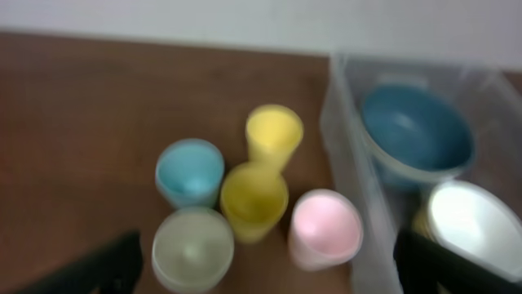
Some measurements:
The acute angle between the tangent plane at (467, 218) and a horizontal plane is 69 deg.
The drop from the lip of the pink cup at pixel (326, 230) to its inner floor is 8.5 centimeters.
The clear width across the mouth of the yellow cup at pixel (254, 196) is 6.8 centimeters.
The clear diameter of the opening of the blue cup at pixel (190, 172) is 6.8 centimeters.
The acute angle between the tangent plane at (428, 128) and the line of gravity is 22 deg.
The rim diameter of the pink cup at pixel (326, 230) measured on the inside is 6.7 centimeters.
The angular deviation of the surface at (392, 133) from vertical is 61 deg.
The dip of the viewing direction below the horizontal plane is 54 deg.
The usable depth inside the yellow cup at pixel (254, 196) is 7.8 centimeters.
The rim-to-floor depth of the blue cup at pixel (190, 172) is 7.2 centimeters.
